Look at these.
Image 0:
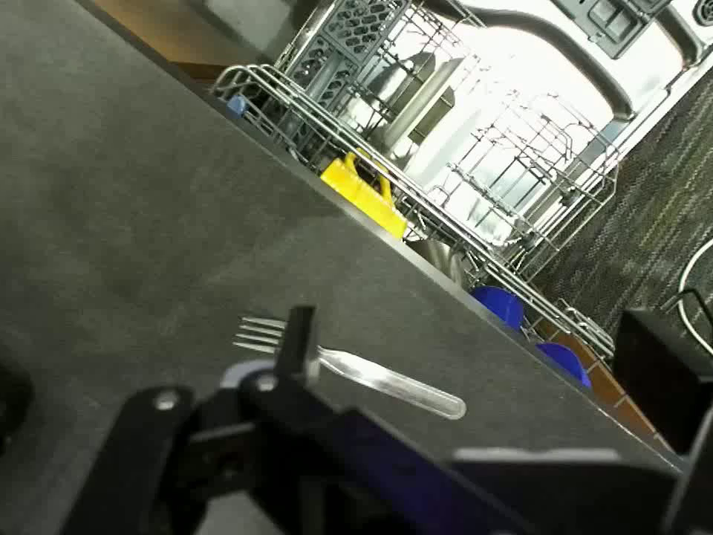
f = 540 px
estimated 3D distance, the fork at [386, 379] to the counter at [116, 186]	0.213 m
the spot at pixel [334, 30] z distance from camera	0.847 m
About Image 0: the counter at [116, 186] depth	0.341 m
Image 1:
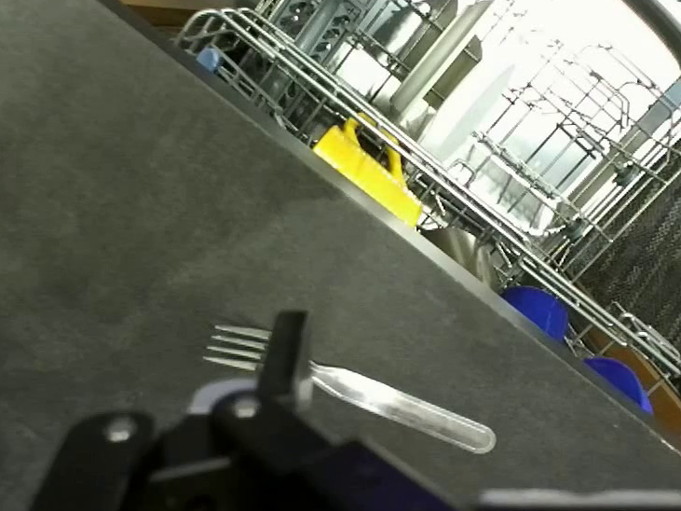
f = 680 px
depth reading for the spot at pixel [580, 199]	0.964 m
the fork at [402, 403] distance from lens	0.370 m
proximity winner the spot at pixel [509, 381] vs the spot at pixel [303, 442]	the spot at pixel [303, 442]
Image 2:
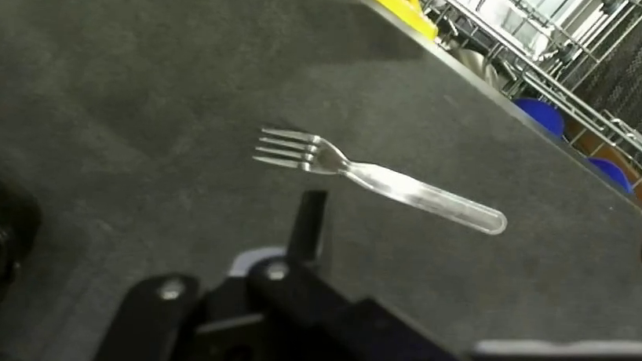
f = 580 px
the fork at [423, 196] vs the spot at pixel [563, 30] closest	the fork at [423, 196]
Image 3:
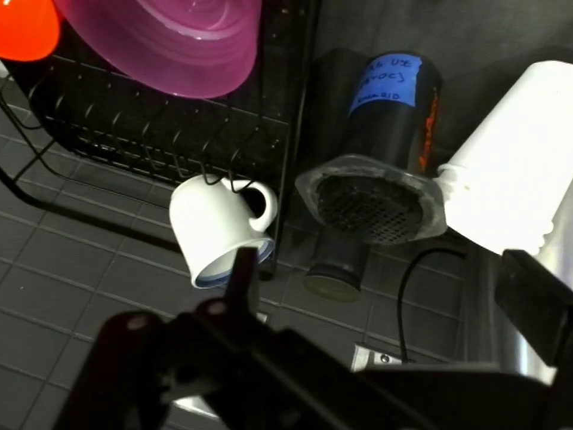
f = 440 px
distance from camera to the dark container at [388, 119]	0.288 m
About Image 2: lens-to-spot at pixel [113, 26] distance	0.338 m
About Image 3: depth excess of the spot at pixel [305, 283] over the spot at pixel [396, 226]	0.138 m
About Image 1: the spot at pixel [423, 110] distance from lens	0.939 m
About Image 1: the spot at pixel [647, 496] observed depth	0.379 m
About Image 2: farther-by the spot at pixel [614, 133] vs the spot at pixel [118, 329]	0.436 m
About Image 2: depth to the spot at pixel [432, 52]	0.323 m
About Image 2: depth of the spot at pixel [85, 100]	0.360 m
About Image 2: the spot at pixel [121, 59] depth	0.346 m
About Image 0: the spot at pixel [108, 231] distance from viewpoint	0.350 m
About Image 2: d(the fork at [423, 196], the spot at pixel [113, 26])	0.207 m
